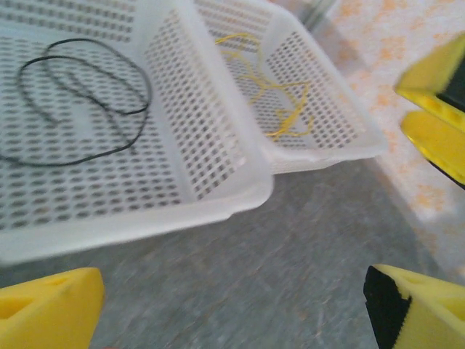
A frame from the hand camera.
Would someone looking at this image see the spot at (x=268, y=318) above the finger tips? No
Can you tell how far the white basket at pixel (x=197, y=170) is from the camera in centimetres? 32.2 cm
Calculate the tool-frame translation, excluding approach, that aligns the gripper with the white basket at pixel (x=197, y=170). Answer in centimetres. Left by 4.0 cm, then down by 6.4 cm
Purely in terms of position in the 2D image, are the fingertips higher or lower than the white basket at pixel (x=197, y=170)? Lower
